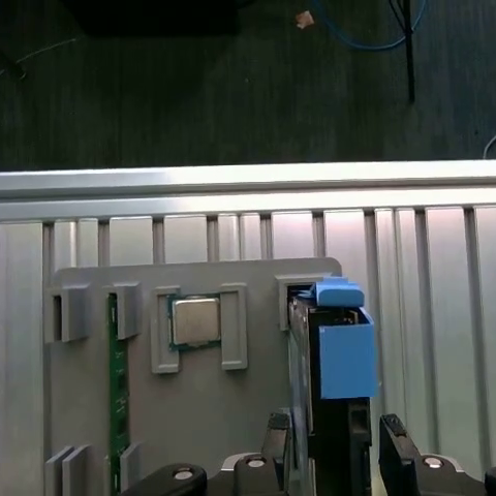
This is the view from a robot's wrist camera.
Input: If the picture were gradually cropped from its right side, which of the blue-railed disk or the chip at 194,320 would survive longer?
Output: The chip
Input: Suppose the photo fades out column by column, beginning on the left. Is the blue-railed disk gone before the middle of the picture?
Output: No
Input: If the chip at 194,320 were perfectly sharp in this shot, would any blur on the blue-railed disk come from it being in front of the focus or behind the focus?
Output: In front of the focus
